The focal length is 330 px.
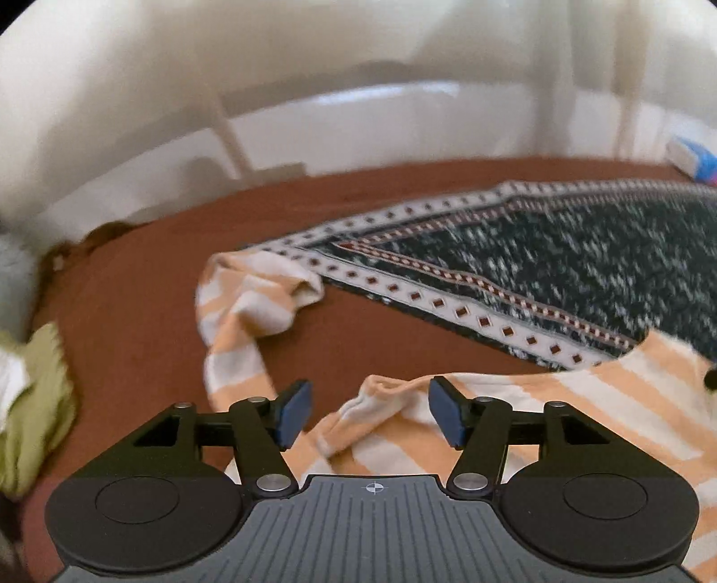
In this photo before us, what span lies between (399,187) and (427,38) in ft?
0.638

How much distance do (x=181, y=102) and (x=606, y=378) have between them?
0.517 meters

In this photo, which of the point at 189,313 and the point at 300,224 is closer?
the point at 189,313

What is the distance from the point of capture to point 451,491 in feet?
0.189

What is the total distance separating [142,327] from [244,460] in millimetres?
307

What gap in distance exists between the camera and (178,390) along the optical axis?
24.3cm

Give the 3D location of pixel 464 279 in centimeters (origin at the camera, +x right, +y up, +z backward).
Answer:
(8.1, 2.1, -28.0)

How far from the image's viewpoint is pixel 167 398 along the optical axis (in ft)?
0.780

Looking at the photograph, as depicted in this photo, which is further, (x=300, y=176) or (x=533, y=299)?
(x=300, y=176)

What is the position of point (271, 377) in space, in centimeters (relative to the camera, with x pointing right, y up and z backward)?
(-7.6, -5.6, -24.4)

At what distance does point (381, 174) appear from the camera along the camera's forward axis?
40.9 cm

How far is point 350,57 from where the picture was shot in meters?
0.310

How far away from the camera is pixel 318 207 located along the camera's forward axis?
0.375 metres

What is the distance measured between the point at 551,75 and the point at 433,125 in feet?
0.637

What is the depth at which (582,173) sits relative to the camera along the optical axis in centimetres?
38.7

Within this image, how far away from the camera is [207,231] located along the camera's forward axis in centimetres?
37.6

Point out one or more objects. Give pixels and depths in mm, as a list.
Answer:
- brown bed [135,287]: 330 mm
